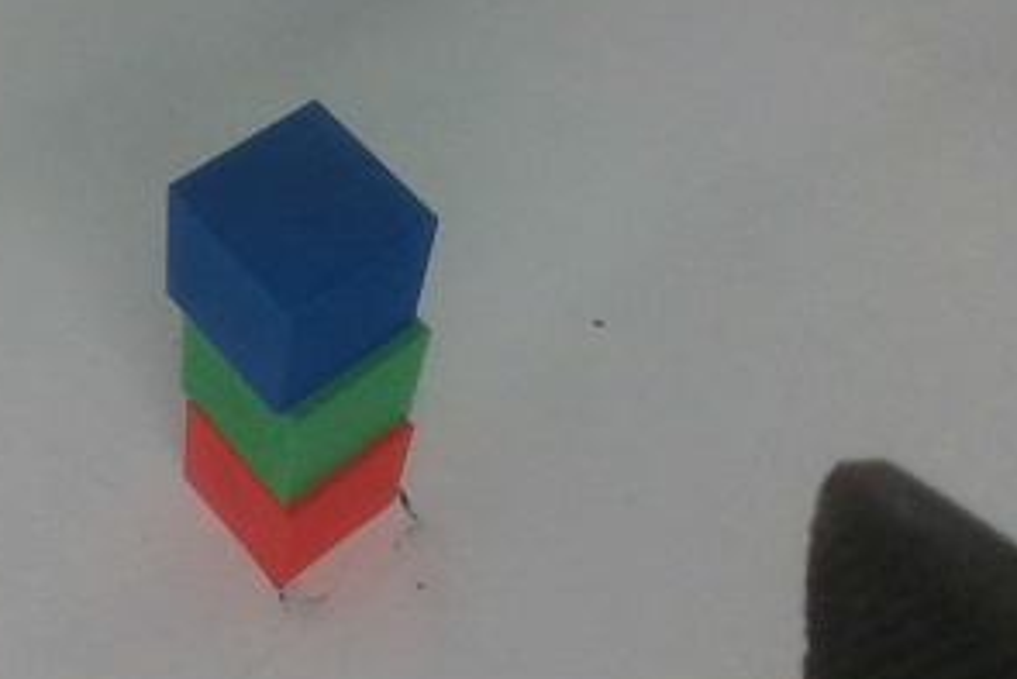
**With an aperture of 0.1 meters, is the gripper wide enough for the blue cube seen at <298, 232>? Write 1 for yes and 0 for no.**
1

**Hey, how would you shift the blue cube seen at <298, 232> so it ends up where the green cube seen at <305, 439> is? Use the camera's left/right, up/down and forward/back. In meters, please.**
0.002 right, then 0.057 down, then 0.035 forward

